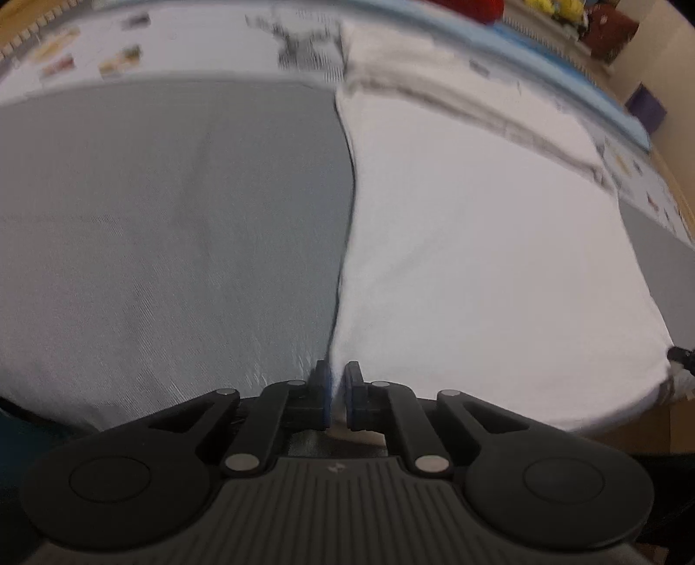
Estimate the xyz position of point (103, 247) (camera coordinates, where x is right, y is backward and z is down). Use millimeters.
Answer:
(-162, -183, -28)

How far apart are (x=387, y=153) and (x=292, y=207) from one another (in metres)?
0.110

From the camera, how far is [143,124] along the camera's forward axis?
23.5cm

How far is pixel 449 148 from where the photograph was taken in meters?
0.300

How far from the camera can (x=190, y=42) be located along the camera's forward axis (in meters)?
0.313

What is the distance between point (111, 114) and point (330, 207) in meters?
0.250

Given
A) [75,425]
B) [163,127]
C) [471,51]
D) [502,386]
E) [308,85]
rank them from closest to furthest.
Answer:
[75,425] → [502,386] → [163,127] → [308,85] → [471,51]

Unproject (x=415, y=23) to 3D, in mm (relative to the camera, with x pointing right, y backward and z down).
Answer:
(172, -516, -575)

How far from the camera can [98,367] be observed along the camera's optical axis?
15.3 cm

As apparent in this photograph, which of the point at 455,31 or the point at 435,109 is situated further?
the point at 455,31

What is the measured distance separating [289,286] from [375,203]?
0.321ft

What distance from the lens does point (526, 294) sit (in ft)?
0.803

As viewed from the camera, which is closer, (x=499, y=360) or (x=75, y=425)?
(x=75, y=425)

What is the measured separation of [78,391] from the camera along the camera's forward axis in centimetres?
14.3

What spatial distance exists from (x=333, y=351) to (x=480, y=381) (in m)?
0.106

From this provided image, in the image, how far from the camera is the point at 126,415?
14.8cm

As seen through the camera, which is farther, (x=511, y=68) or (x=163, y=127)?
(x=511, y=68)

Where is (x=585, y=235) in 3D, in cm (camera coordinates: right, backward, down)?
(30.6, -30.8, -6.4)

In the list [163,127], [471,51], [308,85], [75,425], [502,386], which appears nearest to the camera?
[75,425]

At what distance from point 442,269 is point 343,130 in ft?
0.520

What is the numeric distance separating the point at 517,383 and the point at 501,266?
99 millimetres

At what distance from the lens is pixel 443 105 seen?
34.3 centimetres

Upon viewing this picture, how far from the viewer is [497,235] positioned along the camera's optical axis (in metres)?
0.265
